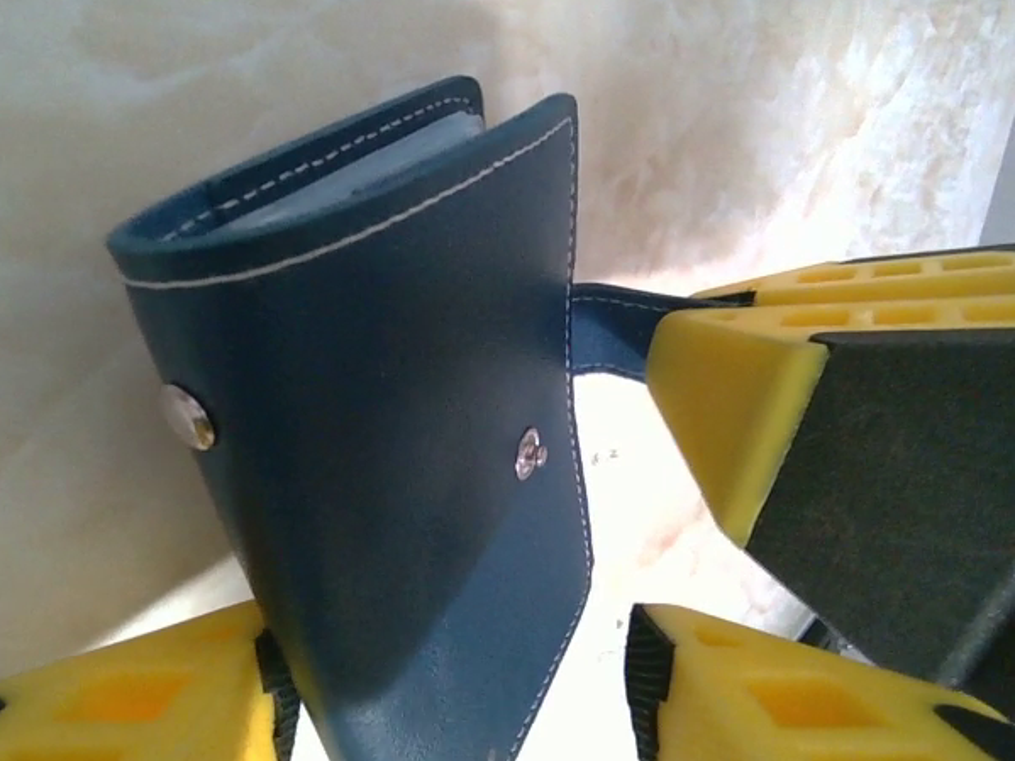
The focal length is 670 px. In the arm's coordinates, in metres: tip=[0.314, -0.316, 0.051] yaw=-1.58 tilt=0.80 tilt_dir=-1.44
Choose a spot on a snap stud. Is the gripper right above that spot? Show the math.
Snap stud: at (527, 456)
Spot straight below the gripper: (457, 627)
Error right in the image ~ 0.022 m
Error up in the image ~ 0.018 m
Image right, in the arm's axes = (cos(yaw), sin(yaw)) = (cos(-1.58), sin(-1.58)) = (-0.009, -1.000)
Image up, in the arm's axes = (-sin(yaw), cos(yaw)) = (1.000, -0.009)
Move = error right * image right + error up * image up = 0.022 * (-0.009, -1.000) + 0.018 * (1.000, -0.009) = (0.018, -0.022) m
Goal = tip + move = (0.314, -0.316) + (0.018, -0.022) = (0.332, -0.338) m
Length of the move = sqrt(0.018**2 + (-0.022)**2) = 0.028 m
Lined up (within 0.02 m)? 0.028 >= 0.02, so no
